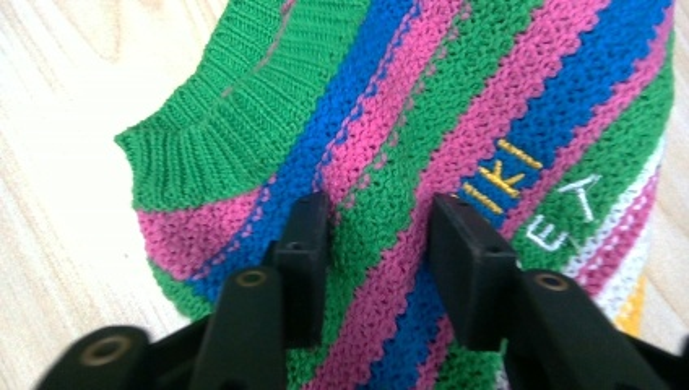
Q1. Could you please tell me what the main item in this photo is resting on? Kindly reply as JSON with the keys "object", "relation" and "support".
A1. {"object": "striped knitted garment", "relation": "on", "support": "light wood-grain surface"}

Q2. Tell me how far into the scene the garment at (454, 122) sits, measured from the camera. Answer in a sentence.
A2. Seen from the camera, the garment at (454, 122) lies at a depth of 0.089 meters.

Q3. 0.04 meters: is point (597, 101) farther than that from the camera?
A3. yes

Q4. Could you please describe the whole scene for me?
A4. A knitted garment with green, pink, blue and white stripes lies on a pale wood-grain surface. It has a ribbed green edge and some yellow and white stitched lettering. The two dark fingers of a gripper reach in from the bottom of the view.

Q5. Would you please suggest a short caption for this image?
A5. Gripper over a colorful striped knit

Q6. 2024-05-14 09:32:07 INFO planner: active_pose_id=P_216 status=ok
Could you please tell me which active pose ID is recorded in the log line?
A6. P_216

